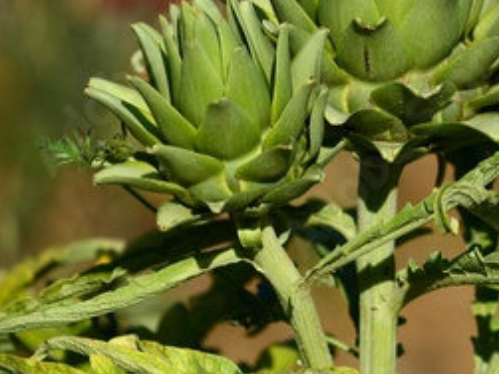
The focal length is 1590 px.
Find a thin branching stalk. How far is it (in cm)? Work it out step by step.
Location: (291, 299)
Opposite edges: (261, 227), (325, 367)
Size in pixels = √((325 − 261)² + (367 − 227)²) = 154 px
True size ≈ 5.0 cm
Depth = focal length × true size / size in pixels = 1590 × 5.0 / 154 = 51.6 cm
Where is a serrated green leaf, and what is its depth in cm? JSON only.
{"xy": [104, 299], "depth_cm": 50.6}
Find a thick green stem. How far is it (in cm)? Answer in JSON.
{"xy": [378, 281], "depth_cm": 53.6}
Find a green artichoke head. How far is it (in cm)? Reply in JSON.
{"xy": [408, 18], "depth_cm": 50.0}
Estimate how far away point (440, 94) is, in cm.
50.5
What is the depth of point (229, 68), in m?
0.49
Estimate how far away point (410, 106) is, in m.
0.51
